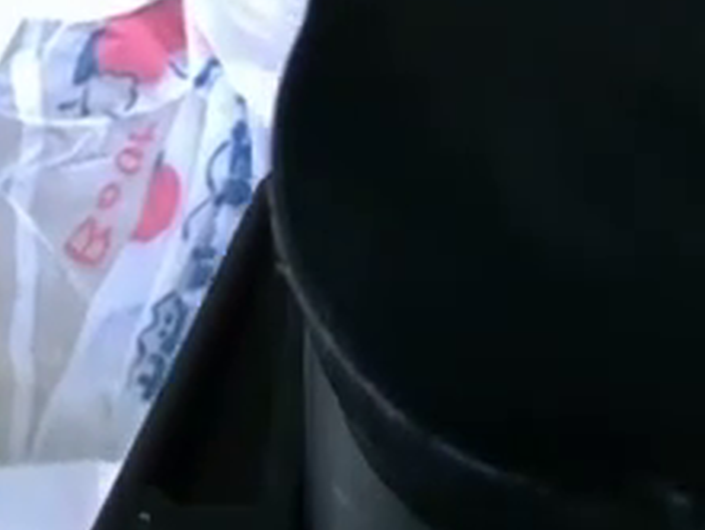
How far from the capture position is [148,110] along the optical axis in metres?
0.353

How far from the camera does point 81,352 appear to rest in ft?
1.101

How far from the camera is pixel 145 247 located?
1.107 feet

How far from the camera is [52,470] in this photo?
1.049ft

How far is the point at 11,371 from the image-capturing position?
13.66 inches

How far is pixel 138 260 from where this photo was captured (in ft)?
1.104

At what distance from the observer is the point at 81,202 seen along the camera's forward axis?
35.8cm

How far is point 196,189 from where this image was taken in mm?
332
